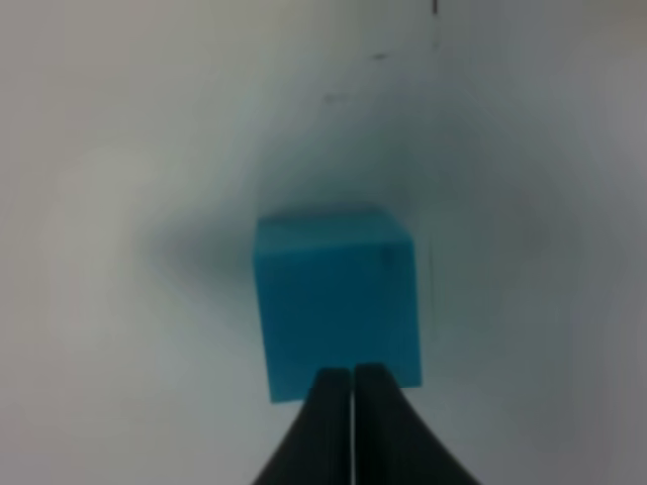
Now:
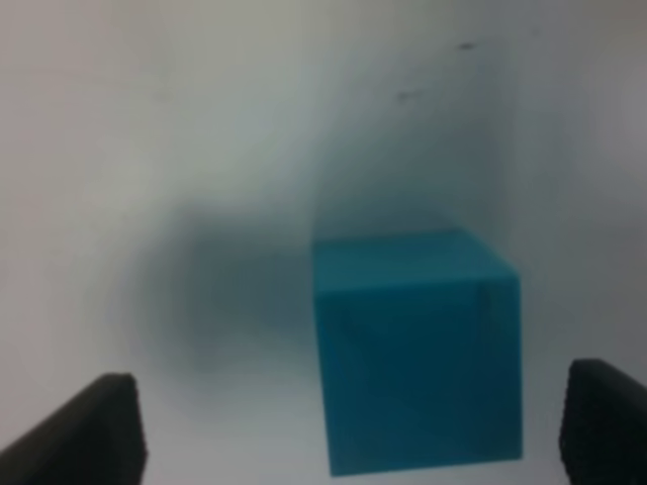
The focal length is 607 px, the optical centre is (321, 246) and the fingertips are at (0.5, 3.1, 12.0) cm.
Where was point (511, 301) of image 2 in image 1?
[409, 257]
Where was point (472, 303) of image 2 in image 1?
[376, 262]
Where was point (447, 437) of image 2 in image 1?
[362, 364]
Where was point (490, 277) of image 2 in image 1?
[391, 242]
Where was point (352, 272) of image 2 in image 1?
[286, 239]
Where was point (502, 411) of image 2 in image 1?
[405, 342]
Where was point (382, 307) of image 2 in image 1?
[308, 264]
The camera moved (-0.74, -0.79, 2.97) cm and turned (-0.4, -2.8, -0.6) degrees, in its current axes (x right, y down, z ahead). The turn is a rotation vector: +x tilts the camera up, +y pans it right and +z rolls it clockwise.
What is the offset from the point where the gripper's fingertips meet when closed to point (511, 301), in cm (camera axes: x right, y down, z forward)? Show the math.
In image 1: (409, 257)
Lens distortion: small
Corrected for the turn = (409, 257) rotated by (0.4, 2.8, 0.6) degrees = (439, 254)
Parallax in x = 439 - 511 = -72 px
Pixels from centre = 439 - 321 = 118 px
Depth = (focal length * move right - pixels from centre * move ahead) / parallax = (607 * (-0.74) - 118 * 2.97) / (-72) = (-449.18 - 350.46) / (-72) = -799.64 / (-72) = 11.1 cm
Right of the camera = (x - centre x) * depth / focal length = (511 - 321) * 11.1 / 607 = 3.5 cm
Down from the camera = (y - centre y) * depth / focal length = (301 - 246) * 11.1 / 607 = 1.0 cm
From the fingertips = (right, down, depth) - fingertips = (3.5, 1.0, 11.1) - (0.5, 3.1, 12.0) = (3.0, -2.1, -0.9) cm
If I closed now, would that point be between the fingertips? no
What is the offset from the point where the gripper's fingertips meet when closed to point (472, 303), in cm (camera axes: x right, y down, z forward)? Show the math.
In image 1: (376, 262)
Lens distortion: small
Corrected for the turn = (376, 262) rotated by (0.4, 2.8, 0.6) degrees = (406, 259)
Parallax in x = 406 - 472 = -66 px
Pixels from centre = 406 - 321 = 85 px
Depth = (focal length * move right - pixels from centre * move ahead) / parallax = (607 * (-0.74) - 85 * 2.97) / (-66) = (-449.18 - 252.45) / (-66) = -701.63 / (-66) = 10.6 cm
Right of the camera = (x - centre x) * depth / focal length = (472 - 321) * 10.6 / 607 = 2.6 cm
Down from the camera = (y - centre y) * depth / focal length = (303 - 246) * 10.6 / 607 = 1.0 cm
From the fingertips = (right, down, depth) - fingertips = (2.6, 1.0, 10.6) - (0.5, 3.1, 12.0) = (2.1, -2.1, -1.4) cm
If I closed now, would that point be between the fingertips? no
